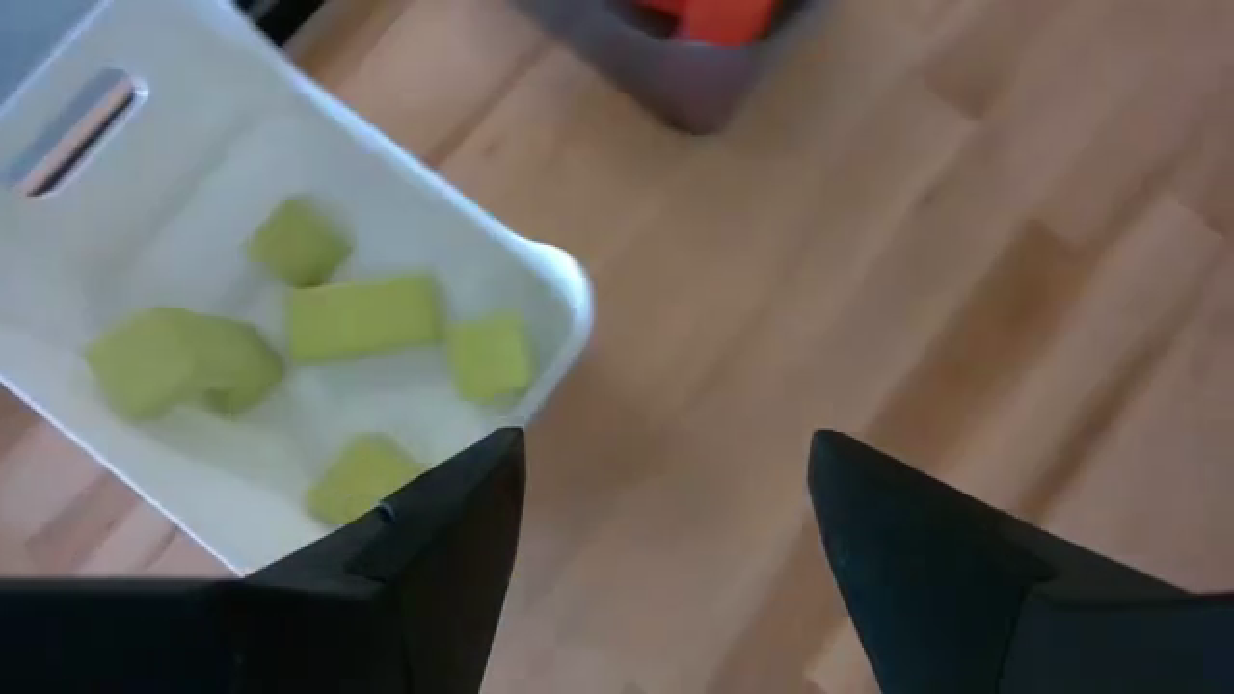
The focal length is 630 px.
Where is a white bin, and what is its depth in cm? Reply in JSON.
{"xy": [292, 232], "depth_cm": 26.8}
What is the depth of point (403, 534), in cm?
6.7
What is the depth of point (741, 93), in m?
0.261
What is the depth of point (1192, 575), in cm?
26.8
